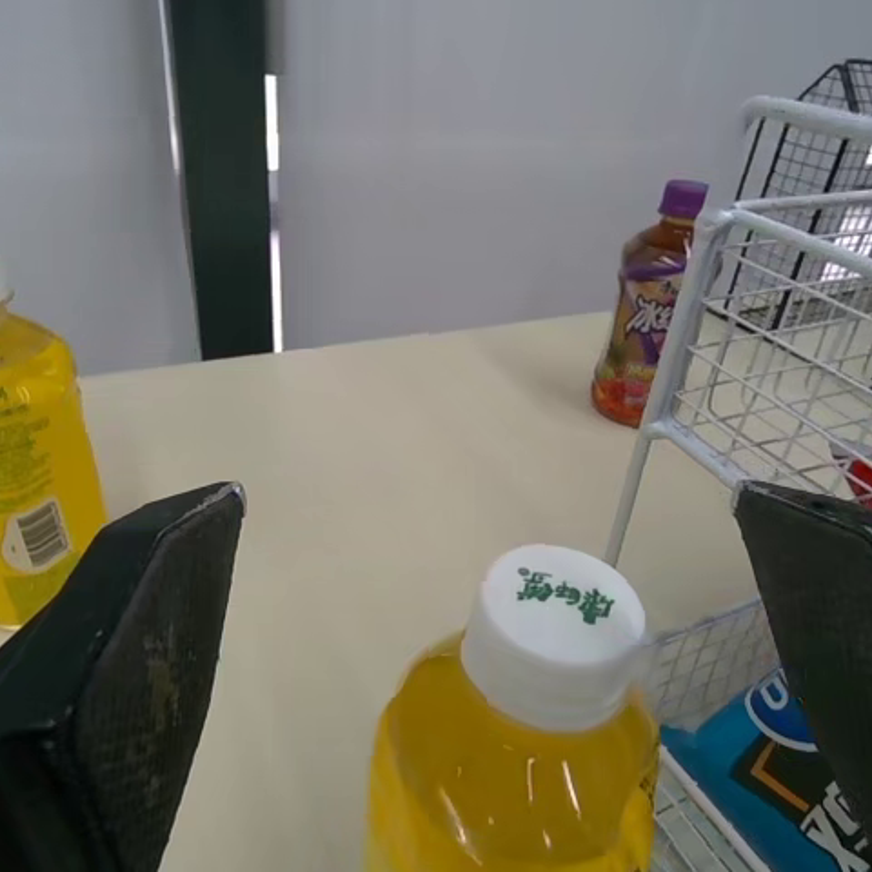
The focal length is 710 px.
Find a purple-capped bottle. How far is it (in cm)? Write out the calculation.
Pixel: (647, 302)
Edges: (610, 418), (675, 181)
Size in the image = √((675 − 610)² + (418 − 181)²) = 246 px
Real size ≈ 15.4 cm
Distance from the camera = focal length × real size ÷ size in the image = 710 × 15.4 ÷ 246 = 44.4 cm
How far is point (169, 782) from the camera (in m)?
0.072
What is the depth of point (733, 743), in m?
0.217
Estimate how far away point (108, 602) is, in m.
0.065
